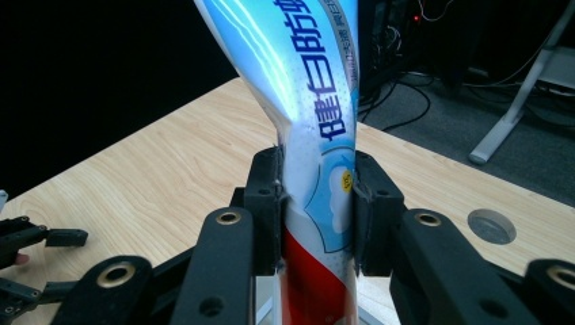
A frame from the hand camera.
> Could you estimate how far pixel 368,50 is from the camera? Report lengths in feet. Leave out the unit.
5.1
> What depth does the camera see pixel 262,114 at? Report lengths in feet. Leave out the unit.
1.8
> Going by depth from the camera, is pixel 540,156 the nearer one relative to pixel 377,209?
No.
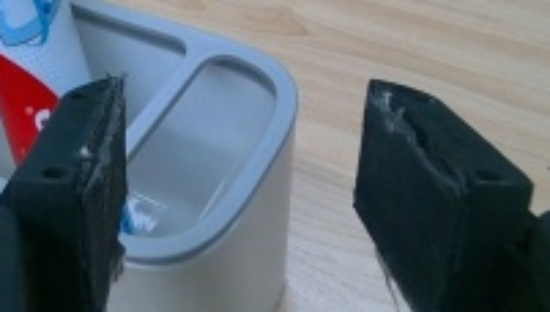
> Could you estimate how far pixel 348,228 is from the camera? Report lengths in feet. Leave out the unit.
0.9
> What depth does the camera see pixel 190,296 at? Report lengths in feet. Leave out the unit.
0.5
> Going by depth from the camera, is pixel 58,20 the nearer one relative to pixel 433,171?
No.
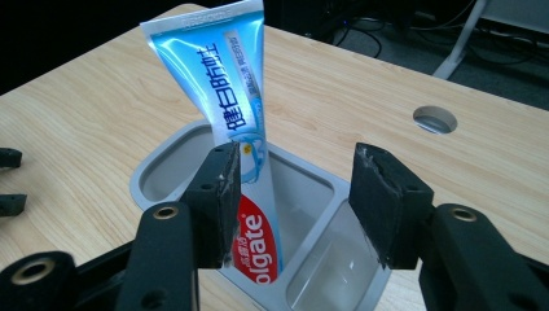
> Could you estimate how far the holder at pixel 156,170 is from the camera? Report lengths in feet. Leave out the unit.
0.6
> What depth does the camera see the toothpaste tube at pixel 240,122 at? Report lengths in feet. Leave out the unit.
0.5
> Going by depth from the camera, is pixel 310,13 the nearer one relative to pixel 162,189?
No.
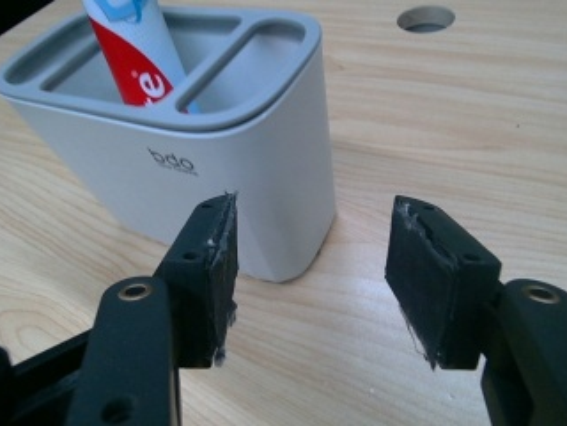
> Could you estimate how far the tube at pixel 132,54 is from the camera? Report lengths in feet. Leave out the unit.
0.5
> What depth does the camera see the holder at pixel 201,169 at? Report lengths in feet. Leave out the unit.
0.5
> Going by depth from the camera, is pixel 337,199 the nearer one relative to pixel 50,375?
No.
